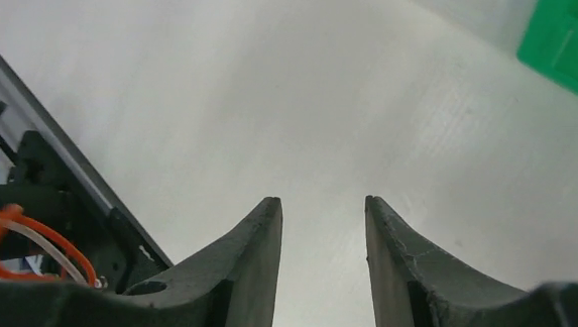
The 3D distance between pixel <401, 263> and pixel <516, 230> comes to one hundred forty-eight millimetres.
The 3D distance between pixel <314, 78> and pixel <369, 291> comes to one hundred thirty-two millimetres.
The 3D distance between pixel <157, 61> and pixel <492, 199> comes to two hundred seventy millimetres.
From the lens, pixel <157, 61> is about three hundred fifty-four millimetres away.
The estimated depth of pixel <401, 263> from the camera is eighty-five millimetres.
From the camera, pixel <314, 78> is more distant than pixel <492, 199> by sixty-one millimetres.
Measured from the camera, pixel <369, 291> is two hundred forty-seven millimetres away.
